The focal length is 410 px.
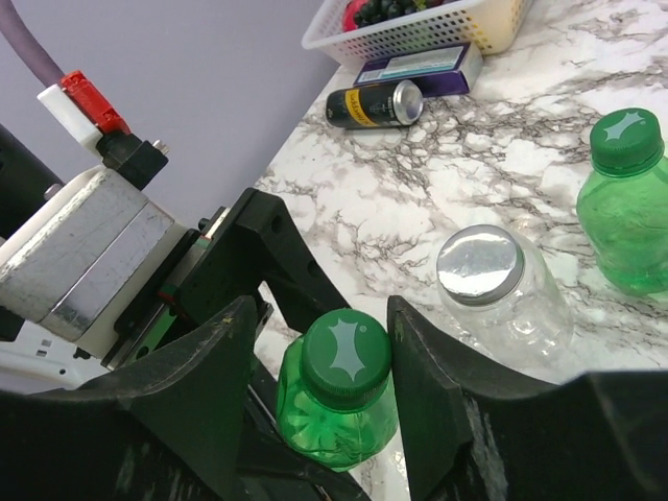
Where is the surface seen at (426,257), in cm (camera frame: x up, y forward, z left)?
(-0.5, 44.2, -9.6)

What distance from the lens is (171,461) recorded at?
0.076m

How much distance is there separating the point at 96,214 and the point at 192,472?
2.59 inches

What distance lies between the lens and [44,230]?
9.6 cm

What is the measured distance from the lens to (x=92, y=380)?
7.8 cm

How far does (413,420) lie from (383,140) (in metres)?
0.521

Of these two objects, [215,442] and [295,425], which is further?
[295,425]

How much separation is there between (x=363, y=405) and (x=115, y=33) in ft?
2.191

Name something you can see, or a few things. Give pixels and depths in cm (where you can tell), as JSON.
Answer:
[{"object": "silvery cap", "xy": [480, 264], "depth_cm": 25.4}, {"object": "desk", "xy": [418, 199], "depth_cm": 48.8}, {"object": "clear bottle", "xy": [511, 297]}]

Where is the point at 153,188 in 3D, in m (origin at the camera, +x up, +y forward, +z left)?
(0.108, 0.683, 0.306)

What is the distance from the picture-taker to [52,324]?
9.6cm

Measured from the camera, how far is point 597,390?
0.035m

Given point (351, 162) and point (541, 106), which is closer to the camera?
point (541, 106)

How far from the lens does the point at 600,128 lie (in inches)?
8.33

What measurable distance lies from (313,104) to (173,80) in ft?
0.795

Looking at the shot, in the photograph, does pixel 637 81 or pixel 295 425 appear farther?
pixel 637 81

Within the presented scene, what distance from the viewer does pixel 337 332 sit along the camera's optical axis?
13.5cm

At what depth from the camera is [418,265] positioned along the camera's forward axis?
0.444m
